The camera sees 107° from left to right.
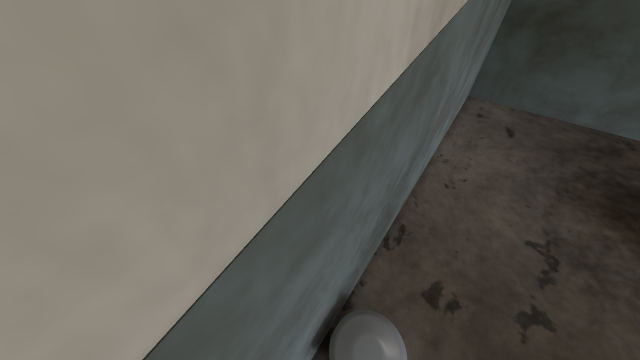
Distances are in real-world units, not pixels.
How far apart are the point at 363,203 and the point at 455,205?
1140mm

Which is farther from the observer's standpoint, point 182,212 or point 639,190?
point 639,190

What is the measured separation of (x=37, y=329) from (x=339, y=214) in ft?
1.263

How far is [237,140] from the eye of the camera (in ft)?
0.578

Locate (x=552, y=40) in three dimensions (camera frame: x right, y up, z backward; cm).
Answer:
(150.6, 90.4, -155.4)

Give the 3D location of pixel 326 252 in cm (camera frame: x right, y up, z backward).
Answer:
(1.4, -15.2, -50.3)

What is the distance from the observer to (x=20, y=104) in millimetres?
86

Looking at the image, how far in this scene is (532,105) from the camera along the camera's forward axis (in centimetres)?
186.0

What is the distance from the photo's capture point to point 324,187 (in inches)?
13.52

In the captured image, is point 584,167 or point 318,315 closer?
point 318,315

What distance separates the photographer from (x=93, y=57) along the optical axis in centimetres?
9.6

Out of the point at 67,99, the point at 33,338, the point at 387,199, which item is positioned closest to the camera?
the point at 67,99

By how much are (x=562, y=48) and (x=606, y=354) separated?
1713 millimetres

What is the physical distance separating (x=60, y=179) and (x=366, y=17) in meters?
0.271

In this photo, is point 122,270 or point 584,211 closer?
point 122,270

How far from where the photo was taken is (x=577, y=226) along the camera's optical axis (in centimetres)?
132.3

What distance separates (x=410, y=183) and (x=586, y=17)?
1.451 m

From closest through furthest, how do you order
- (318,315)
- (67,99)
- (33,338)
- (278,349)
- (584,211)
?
(67,99) < (33,338) < (278,349) < (318,315) < (584,211)

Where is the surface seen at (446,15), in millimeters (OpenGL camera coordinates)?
(254, 330, -482)

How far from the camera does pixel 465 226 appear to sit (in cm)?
137.9

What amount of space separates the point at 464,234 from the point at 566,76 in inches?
53.48

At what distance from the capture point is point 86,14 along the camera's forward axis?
0.090m

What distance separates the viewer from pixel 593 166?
1.546 metres
